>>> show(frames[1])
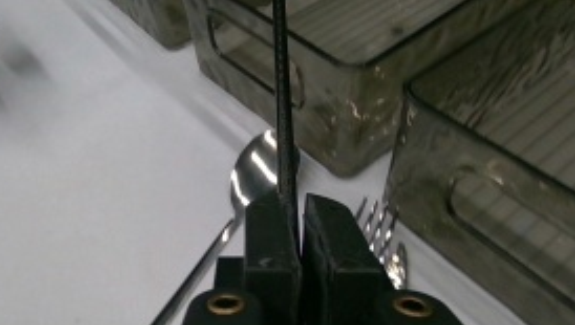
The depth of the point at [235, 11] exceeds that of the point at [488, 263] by 5 cm.
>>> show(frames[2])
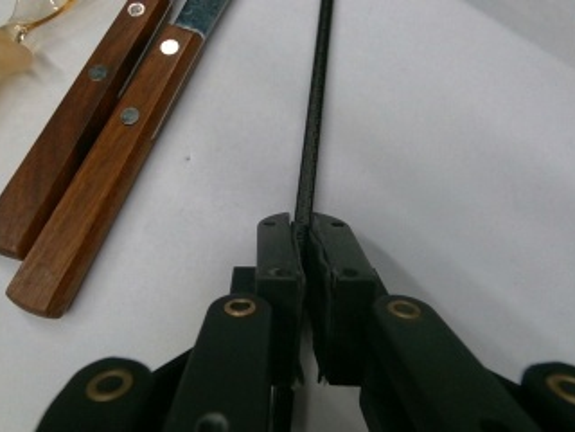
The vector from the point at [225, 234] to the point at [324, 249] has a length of 4 cm.
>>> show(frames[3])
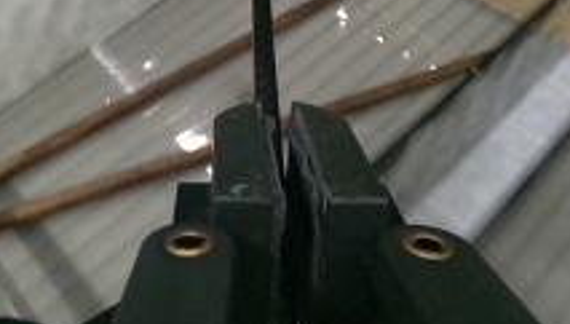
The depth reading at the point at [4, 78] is 23 cm.
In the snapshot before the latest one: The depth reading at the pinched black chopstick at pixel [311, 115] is 13 cm.
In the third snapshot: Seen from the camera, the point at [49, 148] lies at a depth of 23 cm.
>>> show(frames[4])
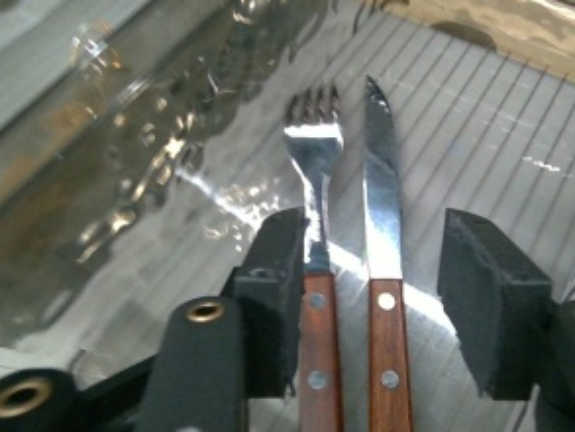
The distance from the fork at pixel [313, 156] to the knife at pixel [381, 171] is 3 cm.
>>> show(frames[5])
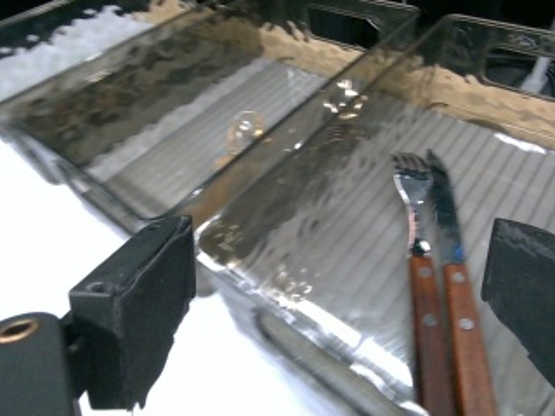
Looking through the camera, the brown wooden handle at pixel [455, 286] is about 20 cm away.
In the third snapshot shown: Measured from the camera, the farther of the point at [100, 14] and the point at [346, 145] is the point at [100, 14].
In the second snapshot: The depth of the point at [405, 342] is 6 cm.
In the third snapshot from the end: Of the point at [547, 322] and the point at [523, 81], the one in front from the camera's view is the point at [547, 322].
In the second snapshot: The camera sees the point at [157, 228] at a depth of 12 cm.
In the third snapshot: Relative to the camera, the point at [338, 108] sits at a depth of 24 cm.
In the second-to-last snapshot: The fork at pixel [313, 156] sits 19 cm from the camera.
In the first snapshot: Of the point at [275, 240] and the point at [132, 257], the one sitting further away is the point at [132, 257].
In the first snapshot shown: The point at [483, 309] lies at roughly 20 cm from the camera.
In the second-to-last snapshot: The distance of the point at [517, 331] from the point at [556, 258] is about 12 cm.
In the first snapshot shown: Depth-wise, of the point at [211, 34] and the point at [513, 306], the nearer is the point at [513, 306].
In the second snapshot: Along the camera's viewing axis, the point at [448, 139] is 13 cm out.
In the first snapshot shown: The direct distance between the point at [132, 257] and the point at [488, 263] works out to 17 cm.
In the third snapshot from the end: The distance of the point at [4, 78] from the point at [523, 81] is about 21 cm.
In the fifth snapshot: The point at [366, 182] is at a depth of 27 cm.
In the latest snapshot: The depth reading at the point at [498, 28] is 26 cm.
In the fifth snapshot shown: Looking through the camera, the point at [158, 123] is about 34 cm away.
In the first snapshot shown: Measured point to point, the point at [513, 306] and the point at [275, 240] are 16 cm apart.
